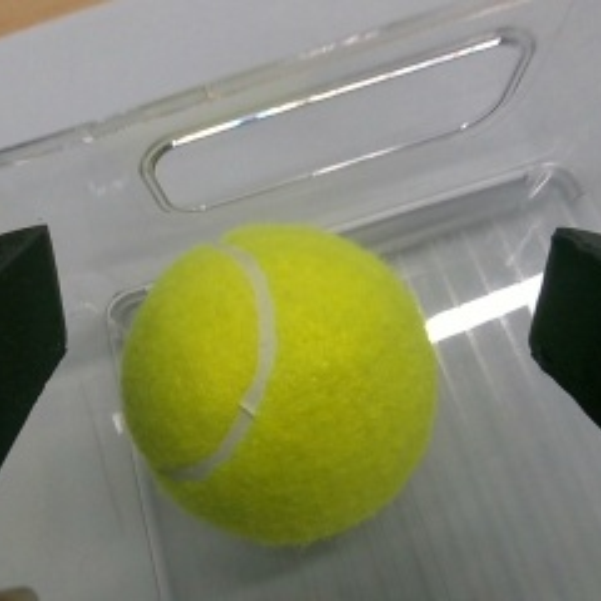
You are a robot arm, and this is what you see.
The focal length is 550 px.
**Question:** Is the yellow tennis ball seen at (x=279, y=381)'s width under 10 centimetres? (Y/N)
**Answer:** Y

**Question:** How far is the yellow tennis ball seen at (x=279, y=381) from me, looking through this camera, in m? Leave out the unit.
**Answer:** 0.088

